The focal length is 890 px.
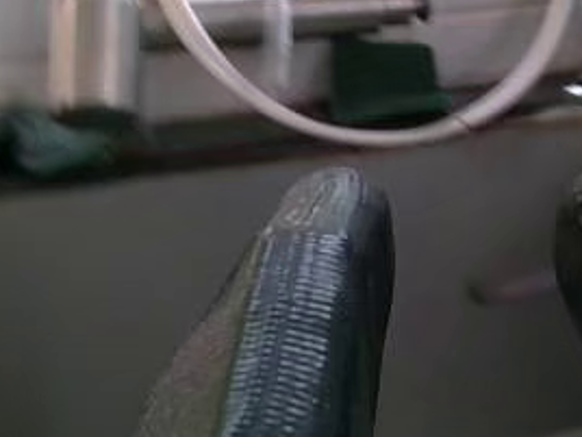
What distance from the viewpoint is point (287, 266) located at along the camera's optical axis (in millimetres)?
73

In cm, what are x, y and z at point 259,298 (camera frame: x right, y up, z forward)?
(-0.2, -0.6, 7.0)

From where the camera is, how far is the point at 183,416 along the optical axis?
63 millimetres

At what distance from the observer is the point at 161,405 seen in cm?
6.6

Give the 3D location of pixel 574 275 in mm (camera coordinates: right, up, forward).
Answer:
(33, -7, 98)

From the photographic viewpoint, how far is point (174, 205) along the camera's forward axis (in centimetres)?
46.1

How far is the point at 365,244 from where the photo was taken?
0.081 m

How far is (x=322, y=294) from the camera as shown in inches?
2.76

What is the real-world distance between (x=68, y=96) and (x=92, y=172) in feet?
0.733

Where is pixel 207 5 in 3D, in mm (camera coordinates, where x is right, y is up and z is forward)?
(-42, 110, 447)

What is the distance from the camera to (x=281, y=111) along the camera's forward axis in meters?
0.441

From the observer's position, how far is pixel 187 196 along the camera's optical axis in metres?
0.461

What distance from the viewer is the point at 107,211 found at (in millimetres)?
458

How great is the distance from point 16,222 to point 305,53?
6.99 inches

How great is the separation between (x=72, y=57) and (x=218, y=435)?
0.194m
